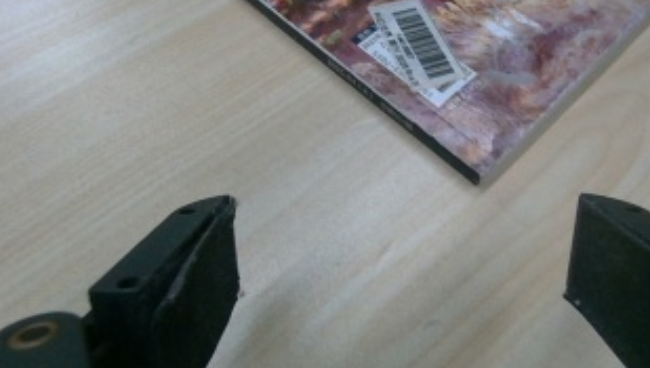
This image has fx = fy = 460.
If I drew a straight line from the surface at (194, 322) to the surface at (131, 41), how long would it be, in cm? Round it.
12 cm

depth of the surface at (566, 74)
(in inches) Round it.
6 in

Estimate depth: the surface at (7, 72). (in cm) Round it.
16 cm

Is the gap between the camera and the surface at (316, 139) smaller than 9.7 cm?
No

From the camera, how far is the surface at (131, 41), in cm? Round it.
17 cm

